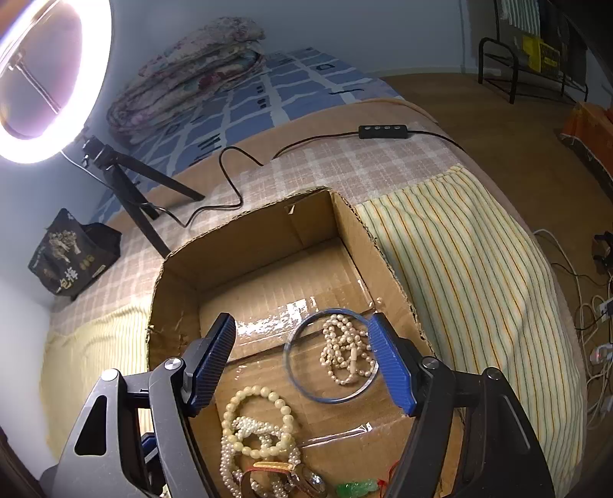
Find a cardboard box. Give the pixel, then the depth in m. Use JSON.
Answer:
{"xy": [356, 229], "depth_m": 0.154}

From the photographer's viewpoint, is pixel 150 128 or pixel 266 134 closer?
pixel 266 134

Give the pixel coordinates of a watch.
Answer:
(302, 478)

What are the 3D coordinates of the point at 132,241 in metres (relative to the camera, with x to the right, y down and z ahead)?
(-0.304, -0.025, 0.344)

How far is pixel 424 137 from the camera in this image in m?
0.26

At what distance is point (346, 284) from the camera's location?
18.6 centimetres

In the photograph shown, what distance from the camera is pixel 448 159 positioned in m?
0.23

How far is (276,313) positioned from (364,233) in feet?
0.33

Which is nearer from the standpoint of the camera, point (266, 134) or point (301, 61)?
point (266, 134)

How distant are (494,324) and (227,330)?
18.9cm

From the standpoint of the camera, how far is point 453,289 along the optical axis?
0.16 meters

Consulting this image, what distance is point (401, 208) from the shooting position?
0.21m

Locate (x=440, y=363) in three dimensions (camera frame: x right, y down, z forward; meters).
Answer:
(0.051, 0.040, 0.070)

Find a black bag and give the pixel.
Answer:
(72, 252)

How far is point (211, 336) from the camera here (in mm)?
93

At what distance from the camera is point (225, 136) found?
18.35 inches

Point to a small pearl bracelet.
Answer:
(346, 354)

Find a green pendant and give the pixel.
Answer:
(354, 488)

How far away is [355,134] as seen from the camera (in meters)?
0.30

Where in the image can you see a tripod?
(130,188)

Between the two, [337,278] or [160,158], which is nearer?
[337,278]

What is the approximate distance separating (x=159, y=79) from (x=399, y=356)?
1.09 metres

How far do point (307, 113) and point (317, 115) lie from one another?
5.7 cm
